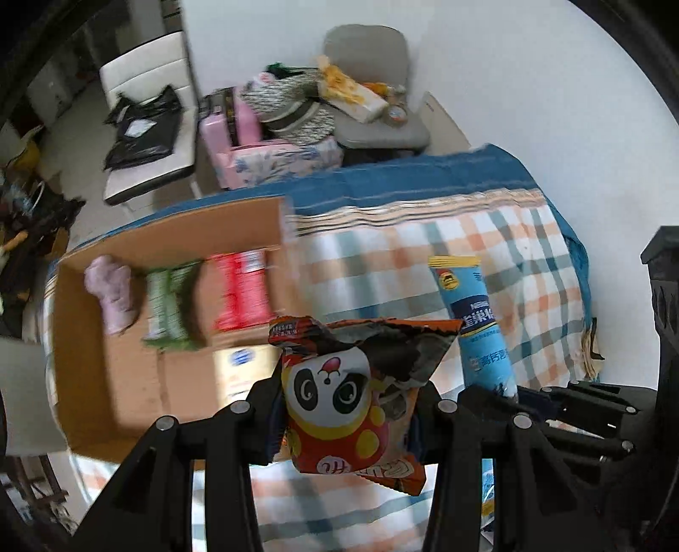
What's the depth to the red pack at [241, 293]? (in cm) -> Around 29.0 centimeters.
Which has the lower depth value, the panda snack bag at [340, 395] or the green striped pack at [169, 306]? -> The panda snack bag.
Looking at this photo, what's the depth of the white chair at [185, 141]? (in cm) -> Around 74.4 centimeters.
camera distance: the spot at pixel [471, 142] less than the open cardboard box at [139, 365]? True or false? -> False.
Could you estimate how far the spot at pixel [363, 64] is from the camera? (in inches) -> Around 31.5 inches.
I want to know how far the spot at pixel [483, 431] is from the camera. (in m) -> Around 0.063 meters.
